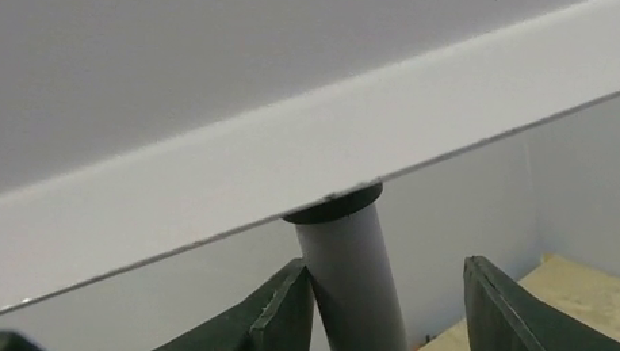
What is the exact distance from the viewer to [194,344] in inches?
3.62

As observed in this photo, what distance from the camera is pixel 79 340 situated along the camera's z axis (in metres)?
0.536

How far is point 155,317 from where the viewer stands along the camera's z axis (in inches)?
22.09

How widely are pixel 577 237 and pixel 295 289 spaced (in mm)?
693

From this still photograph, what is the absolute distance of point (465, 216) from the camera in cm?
71.0

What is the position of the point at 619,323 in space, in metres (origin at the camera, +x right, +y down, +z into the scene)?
(0.333, 0.161, 0.605)

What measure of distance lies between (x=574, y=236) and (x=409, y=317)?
0.240m

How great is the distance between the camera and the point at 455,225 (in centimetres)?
70.7

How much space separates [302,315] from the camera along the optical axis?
12.9 centimetres

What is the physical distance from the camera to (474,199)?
0.712 meters

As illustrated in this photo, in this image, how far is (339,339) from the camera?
0.131m

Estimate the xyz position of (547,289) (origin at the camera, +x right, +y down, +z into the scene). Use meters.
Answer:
(0.292, 0.140, 0.700)

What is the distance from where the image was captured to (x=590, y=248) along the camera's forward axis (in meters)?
0.705

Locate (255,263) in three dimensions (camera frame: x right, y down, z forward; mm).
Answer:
(-51, 85, 599)
